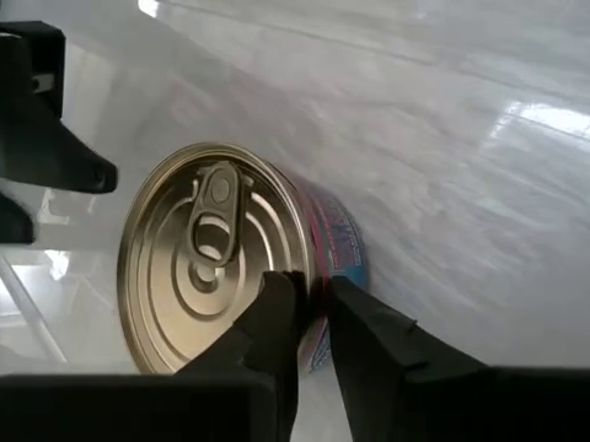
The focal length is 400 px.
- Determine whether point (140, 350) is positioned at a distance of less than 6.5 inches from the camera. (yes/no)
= yes
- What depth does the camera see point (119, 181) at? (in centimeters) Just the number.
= 22.6
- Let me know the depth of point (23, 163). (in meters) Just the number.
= 0.157
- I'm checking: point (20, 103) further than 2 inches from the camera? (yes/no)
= yes
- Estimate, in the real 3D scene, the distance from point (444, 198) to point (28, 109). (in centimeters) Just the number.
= 15.7
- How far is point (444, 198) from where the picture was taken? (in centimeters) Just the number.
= 12.6
